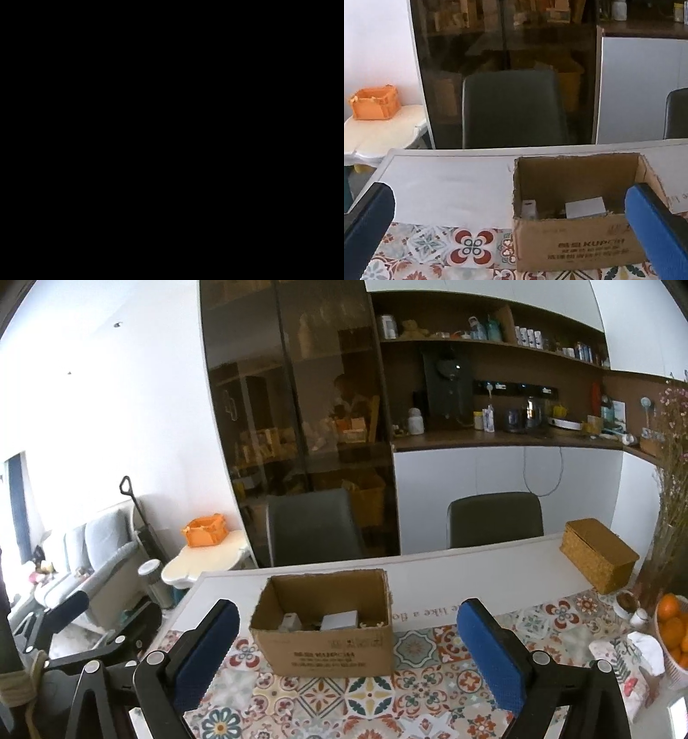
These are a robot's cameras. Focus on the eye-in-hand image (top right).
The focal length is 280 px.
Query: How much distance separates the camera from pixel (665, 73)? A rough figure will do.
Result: Approximately 1.09 m
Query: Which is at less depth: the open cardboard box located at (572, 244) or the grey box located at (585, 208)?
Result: The open cardboard box
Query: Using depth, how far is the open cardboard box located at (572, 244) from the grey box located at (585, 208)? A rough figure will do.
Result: Approximately 0.13 m
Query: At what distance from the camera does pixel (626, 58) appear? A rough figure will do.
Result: Approximately 1.07 m
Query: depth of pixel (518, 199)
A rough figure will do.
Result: Approximately 0.48 m
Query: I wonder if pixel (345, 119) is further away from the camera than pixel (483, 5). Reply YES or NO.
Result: YES
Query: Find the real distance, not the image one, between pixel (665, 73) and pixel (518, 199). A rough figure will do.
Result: Approximately 0.98 m
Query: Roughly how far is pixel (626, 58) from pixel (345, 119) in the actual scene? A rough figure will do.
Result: Approximately 1.89 m
